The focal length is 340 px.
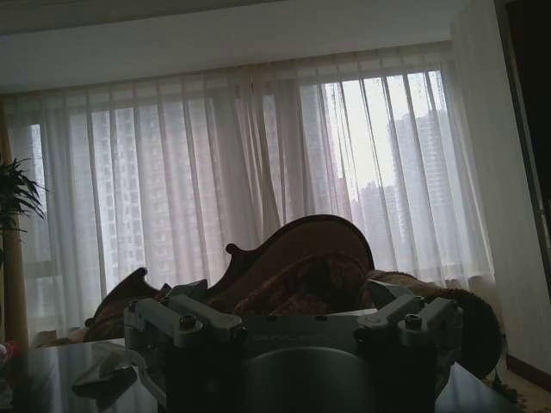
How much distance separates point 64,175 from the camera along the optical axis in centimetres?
259.9

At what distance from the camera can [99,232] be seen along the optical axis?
255.1 cm

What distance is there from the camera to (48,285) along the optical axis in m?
2.54

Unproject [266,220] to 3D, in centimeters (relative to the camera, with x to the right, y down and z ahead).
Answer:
(-4.4, 9.0, 256.1)

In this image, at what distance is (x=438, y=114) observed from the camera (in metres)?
2.64

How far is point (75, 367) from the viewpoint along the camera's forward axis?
0.58 metres

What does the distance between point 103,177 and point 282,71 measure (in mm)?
1638

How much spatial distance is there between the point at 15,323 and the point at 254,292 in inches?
75.14

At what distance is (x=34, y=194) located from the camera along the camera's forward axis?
7.044ft

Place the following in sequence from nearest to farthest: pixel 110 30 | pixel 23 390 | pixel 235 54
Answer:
pixel 23 390 < pixel 110 30 < pixel 235 54

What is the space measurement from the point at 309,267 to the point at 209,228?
110.5cm

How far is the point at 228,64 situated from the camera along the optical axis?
243.5 centimetres

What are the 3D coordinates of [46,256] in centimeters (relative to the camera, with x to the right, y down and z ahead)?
(-172.9, 36.9, 255.2)

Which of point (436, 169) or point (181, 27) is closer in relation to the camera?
point (181, 27)

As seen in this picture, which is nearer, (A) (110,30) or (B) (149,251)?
(A) (110,30)

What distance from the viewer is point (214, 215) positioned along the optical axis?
8.425 feet

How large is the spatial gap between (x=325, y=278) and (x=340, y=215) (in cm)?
100.7

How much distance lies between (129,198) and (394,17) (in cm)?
221.3

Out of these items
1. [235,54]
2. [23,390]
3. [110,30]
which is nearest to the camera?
[23,390]

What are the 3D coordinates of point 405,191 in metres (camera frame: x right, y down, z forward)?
(1.019, -0.134, 2.576)

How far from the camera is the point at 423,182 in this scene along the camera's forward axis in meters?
2.58

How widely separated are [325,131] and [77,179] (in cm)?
197.2

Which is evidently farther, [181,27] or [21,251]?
[21,251]
